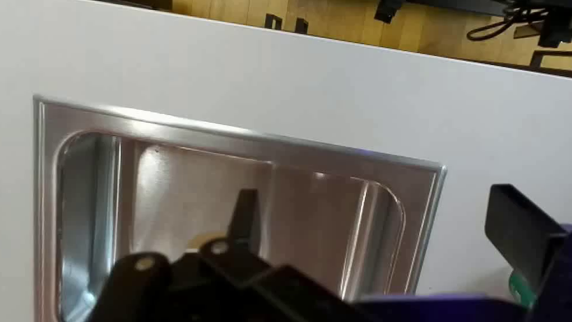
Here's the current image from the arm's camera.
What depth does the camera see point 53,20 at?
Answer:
Looks like 48.0 centimetres.
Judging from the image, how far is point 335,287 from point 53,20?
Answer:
I get 48.9 centimetres.
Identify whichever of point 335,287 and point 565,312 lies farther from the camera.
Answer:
Point 335,287, it's more distant.
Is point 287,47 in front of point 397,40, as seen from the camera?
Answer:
yes
